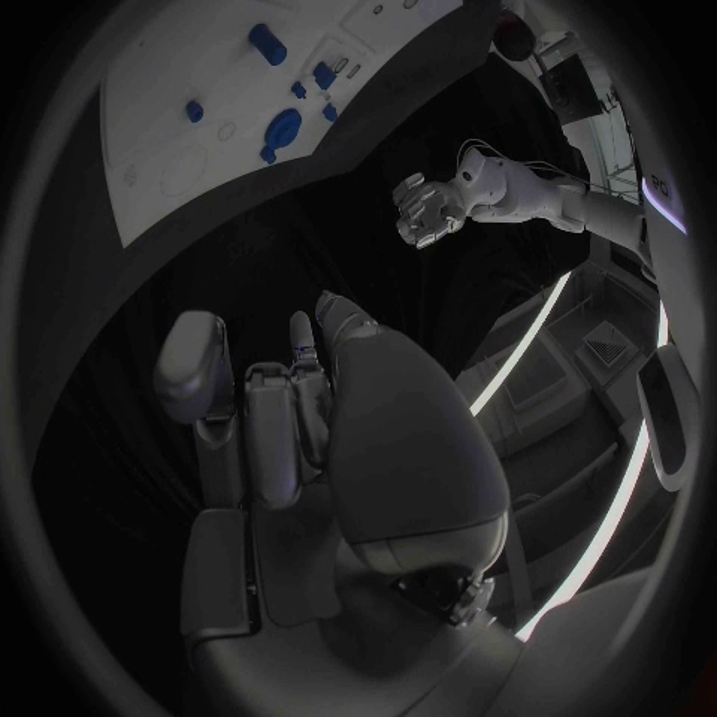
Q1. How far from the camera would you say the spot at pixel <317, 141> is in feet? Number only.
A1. 1.0

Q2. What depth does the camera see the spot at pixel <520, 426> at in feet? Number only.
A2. 5.4

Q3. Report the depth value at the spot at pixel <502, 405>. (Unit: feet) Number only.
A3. 6.0

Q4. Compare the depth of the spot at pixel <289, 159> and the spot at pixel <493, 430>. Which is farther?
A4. spot at pixel <493, 430>

